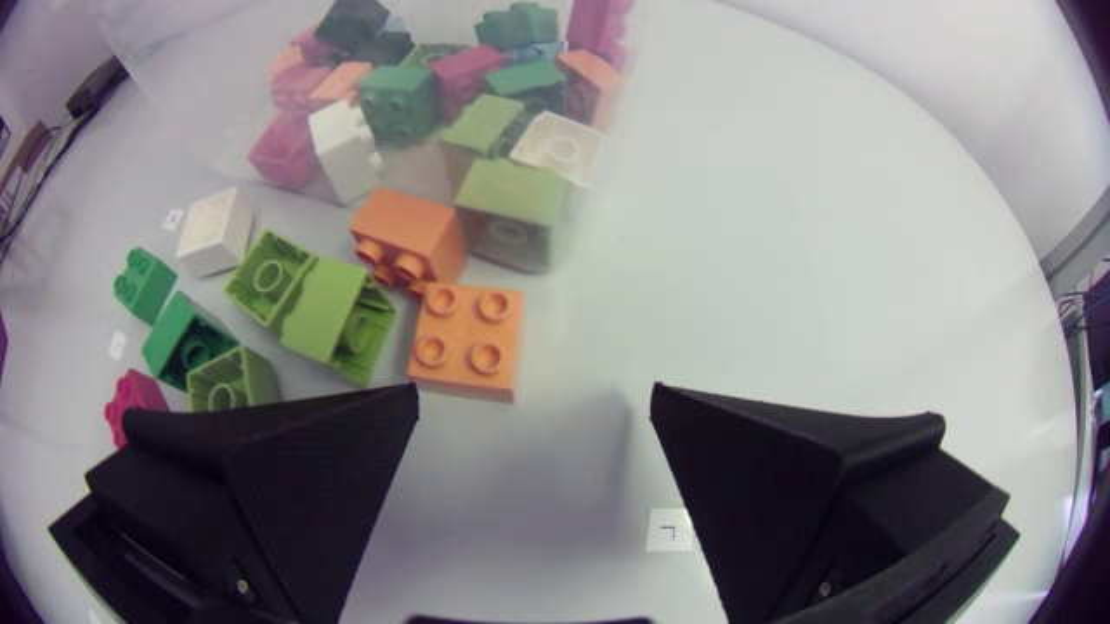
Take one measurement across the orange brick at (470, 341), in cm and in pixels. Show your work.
Physical span ≈ 3.1 cm
Edge pixels: (415, 335), (517, 346)
Span in pixels = √((517 - 415)² + (346 - 335)²) = 103 px
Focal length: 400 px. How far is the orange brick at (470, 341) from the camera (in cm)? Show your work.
Distance from the camera = focal length × physical span / span in pixels = 400 × 3.1 / 103 = 12.0 cm
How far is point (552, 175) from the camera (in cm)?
10.0
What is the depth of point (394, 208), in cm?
12.0
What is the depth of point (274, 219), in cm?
15.6
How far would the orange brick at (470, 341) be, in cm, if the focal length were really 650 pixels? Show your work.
Distance from the camera = focal length × physical span / span in pixels = 650 × 3.1 / 103 = 19.6 cm
